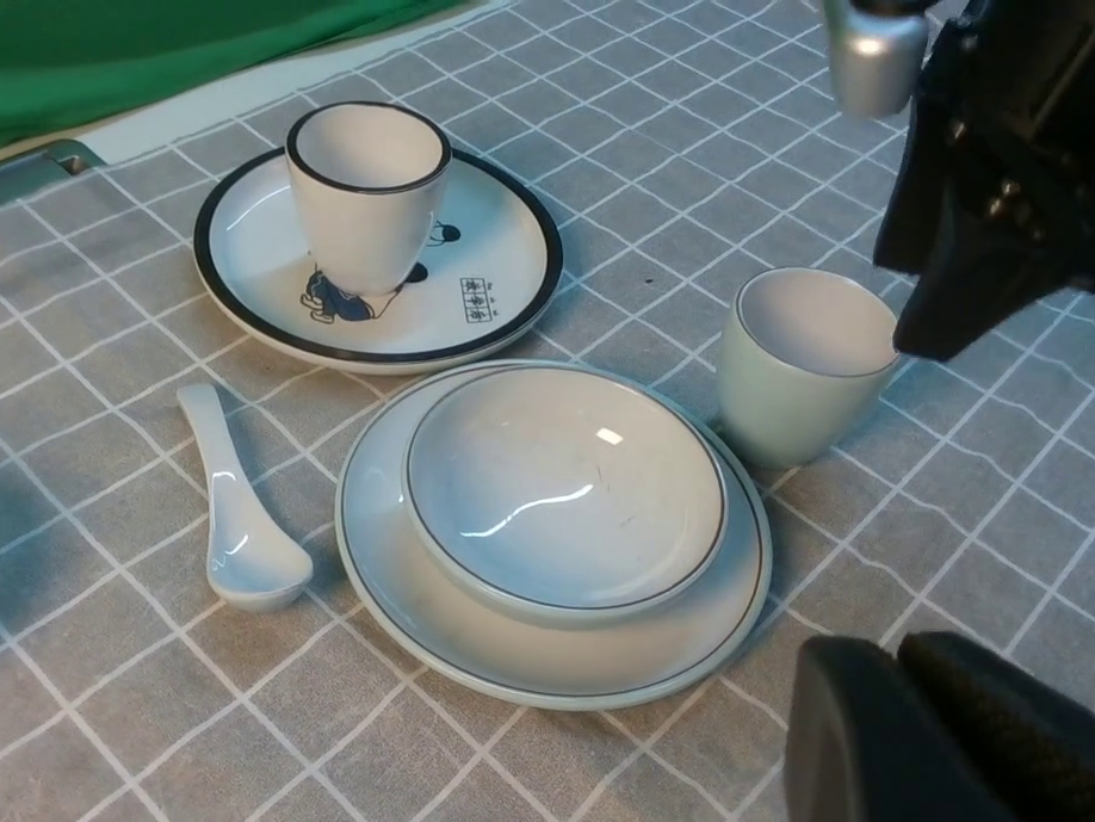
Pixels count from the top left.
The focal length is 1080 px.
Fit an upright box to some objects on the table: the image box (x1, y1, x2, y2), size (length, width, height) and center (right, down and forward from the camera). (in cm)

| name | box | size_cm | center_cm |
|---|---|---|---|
| black-rimmed white bowl | [402, 365, 728, 629] | [12.4, 12.1, 4.6] | [0.2, 4.3, 44.6] |

